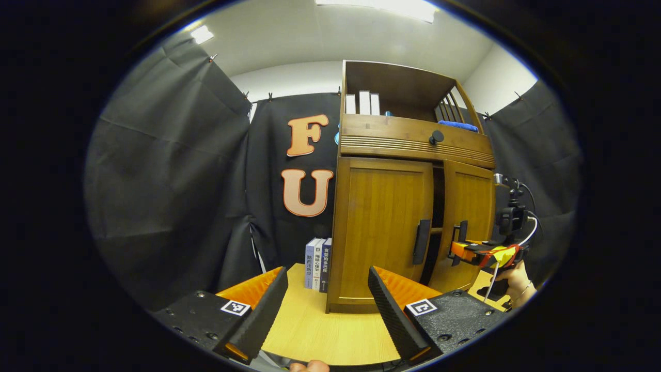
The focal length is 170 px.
Input: Of the spot at pixel x=267, y=152 and the round knob at x=437, y=136, which one is farther from the camera? Answer in a sentence.
Output: Measured from the camera, the farther of the round knob at x=437, y=136 and the spot at pixel x=267, y=152 is the spot at pixel x=267, y=152.
Input: I'd like the distance from the camera to the brown wooden shoe cabinet at x=382, y=228. In centimeters, please. Answer in a sentence.
Output: Measured from the camera, the brown wooden shoe cabinet at x=382, y=228 is 41.8 centimeters away.
Input: What distance is the spot at pixel x=364, y=265 from the camera at in centimeters? Answer in a sentence.
Output: The distance from the camera to the spot at pixel x=364, y=265 is 41.4 centimeters.
Input: Given the spot at pixel x=312, y=70 and the spot at pixel x=245, y=248, return the one closer to the camera. Answer in a sentence.
Output: Looking at the spot at pixel x=312, y=70 and the spot at pixel x=245, y=248, what sits nearer the lens is the spot at pixel x=245, y=248.
Input: Report the depth value at the spot at pixel x=293, y=293. In centimeters, please. Answer in a sentence.
Output: From the viewpoint of this photo, the spot at pixel x=293, y=293 is 55.1 centimeters away.
Input: Please identify which of the spot at pixel x=291, y=65 and the spot at pixel x=192, y=170 is nearest the camera. Answer in a sentence.
Output: Of the spot at pixel x=192, y=170 and the spot at pixel x=291, y=65, the one nearer the lens is the spot at pixel x=192, y=170.
